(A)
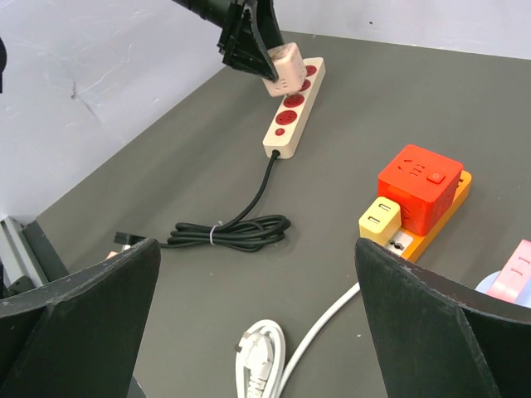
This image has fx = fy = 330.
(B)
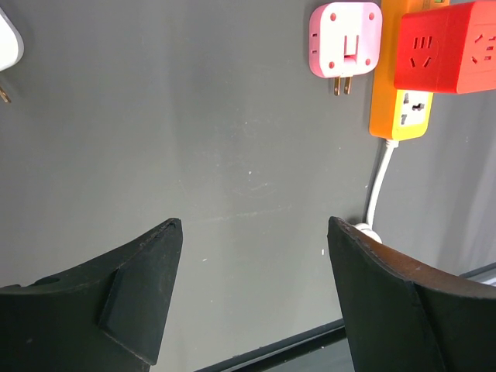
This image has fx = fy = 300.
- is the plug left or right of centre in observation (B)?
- right
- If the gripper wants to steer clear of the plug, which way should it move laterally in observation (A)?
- left
